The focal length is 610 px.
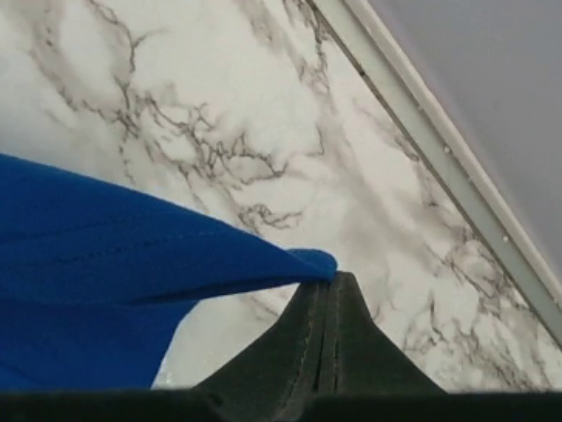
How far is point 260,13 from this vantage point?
31.8 cm

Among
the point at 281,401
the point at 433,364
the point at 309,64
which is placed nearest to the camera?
the point at 281,401

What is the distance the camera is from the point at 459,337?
38.1cm

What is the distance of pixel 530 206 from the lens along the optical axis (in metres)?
0.40

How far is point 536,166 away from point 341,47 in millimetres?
143

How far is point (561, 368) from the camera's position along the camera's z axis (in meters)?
0.42

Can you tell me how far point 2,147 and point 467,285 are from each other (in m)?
0.27

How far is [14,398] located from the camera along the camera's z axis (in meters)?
0.04

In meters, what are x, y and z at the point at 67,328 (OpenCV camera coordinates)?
(-0.083, 0.046, 0.249)

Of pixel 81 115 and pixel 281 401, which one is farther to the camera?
pixel 81 115

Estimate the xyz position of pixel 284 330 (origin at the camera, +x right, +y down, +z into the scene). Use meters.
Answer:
(0.001, 0.021, 0.107)

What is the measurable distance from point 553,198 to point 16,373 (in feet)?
1.03

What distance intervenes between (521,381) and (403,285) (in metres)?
0.13

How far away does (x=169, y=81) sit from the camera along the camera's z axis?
298mm

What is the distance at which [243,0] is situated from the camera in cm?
31.4

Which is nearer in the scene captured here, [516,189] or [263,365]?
[263,365]

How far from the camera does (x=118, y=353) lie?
0.848 feet
